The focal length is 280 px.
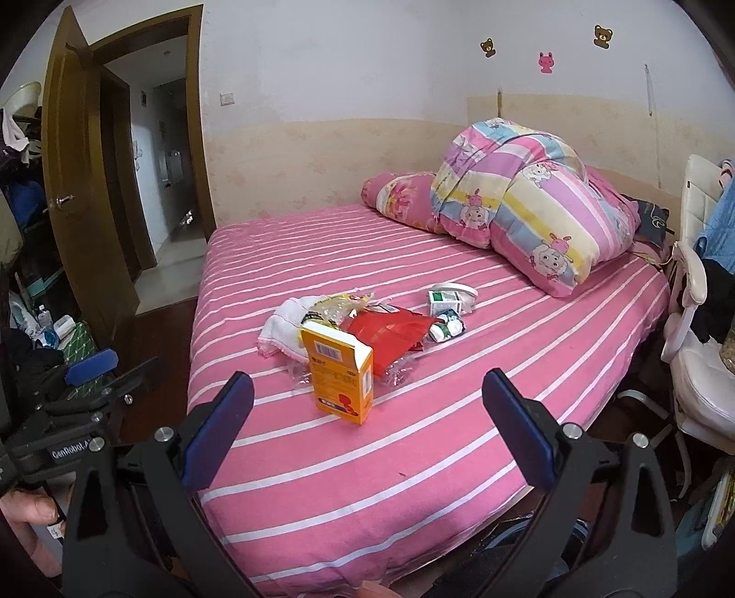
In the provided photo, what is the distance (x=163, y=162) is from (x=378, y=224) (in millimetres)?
3756

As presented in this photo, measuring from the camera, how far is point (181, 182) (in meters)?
3.678

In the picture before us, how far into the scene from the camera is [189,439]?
0.067 m

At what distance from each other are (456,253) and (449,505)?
0.742 metres

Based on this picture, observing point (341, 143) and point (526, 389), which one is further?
point (341, 143)

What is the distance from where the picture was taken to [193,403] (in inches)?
15.62

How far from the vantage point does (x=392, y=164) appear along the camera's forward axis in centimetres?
191.2

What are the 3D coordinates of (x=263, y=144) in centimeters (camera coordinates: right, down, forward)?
(-64.2, -92.7, 147.7)

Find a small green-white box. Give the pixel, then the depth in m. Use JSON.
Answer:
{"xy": [443, 301], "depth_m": 0.557}

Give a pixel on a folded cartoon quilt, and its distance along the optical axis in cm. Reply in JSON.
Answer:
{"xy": [533, 203], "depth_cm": 62.1}

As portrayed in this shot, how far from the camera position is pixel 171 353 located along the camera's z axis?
1.248 m

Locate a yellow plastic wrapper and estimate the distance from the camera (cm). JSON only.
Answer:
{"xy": [333, 308], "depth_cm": 43.9}

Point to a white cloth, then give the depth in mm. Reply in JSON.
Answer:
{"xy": [280, 327], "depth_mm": 458}

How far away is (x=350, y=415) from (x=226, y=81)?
6.070ft

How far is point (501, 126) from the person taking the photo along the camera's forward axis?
27.61 inches

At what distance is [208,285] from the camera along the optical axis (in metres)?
0.768

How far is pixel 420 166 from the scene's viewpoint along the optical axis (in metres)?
2.014

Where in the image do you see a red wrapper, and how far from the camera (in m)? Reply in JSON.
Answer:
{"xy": [391, 334], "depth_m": 0.412}

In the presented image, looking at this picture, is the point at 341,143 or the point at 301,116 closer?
the point at 301,116

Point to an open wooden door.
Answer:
(87,184)

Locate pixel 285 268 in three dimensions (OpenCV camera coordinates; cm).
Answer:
(-24.4, -8.2, 81.1)

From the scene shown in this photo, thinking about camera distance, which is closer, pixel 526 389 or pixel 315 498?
pixel 315 498

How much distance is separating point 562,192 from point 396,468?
2.416 feet
